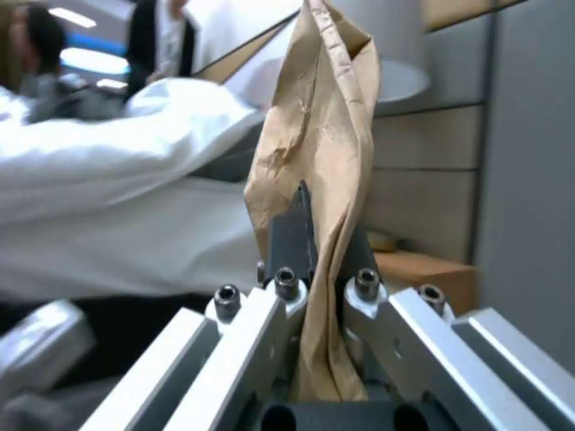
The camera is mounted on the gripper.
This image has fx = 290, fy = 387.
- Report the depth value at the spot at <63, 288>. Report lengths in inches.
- Depth: 20.1 in.
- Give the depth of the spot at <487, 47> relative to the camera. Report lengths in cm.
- Maybe 69.7 cm.
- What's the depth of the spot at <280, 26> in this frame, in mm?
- About 1253 mm.
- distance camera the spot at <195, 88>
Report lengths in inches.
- It's 30.8 in away.
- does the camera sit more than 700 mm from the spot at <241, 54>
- Yes
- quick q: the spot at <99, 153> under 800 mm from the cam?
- Yes
